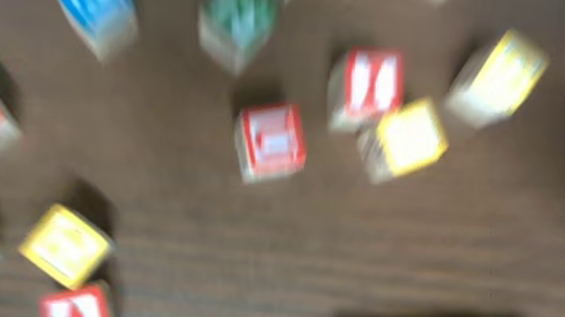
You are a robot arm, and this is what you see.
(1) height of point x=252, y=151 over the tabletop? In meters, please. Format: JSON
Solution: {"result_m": 0.030}
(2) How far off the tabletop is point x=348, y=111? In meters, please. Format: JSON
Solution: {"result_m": 0.027}
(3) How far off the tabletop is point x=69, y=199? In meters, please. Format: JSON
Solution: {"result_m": 0.000}
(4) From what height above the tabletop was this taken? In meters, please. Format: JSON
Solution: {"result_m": 0.272}
